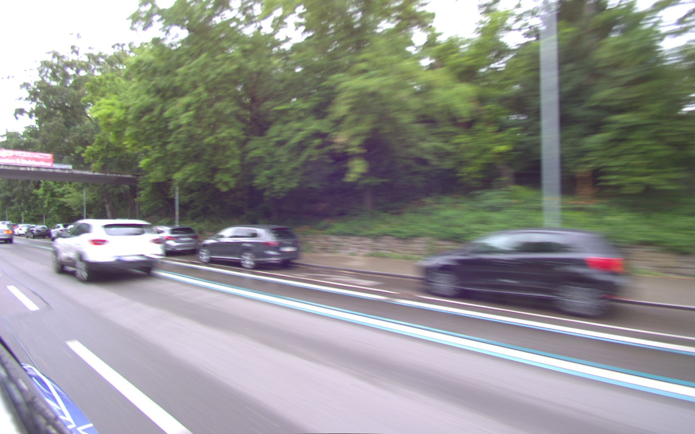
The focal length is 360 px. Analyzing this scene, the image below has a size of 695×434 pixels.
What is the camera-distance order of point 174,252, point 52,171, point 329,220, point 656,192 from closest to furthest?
point 174,252 < point 656,192 < point 329,220 < point 52,171

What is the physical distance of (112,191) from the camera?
36113mm

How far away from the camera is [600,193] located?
12.9m

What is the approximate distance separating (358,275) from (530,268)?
5682 mm

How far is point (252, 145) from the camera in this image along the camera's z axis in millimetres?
16631

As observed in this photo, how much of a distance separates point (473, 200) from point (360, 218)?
5216 mm

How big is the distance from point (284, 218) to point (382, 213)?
626cm

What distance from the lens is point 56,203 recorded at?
148ft

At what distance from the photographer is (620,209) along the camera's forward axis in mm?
11554

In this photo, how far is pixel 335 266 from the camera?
12921 millimetres

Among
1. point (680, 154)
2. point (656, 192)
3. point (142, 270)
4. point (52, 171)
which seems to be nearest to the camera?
point (142, 270)

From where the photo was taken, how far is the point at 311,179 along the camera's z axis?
18515mm

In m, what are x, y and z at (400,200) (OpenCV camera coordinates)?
(3.00, -0.78, 18.67)

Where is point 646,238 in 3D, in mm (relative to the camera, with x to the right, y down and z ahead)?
(8248, 587, 9787)

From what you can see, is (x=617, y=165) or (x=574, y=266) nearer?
(x=574, y=266)

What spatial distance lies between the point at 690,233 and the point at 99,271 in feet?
48.2

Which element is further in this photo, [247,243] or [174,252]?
[247,243]

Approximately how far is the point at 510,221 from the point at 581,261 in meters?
6.78

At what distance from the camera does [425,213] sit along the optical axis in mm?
15369

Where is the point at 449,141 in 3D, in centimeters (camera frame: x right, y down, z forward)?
(486, -329, 1645)

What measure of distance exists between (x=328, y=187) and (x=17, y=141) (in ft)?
176

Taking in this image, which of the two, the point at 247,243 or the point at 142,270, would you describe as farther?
the point at 247,243

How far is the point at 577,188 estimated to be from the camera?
46.8 feet
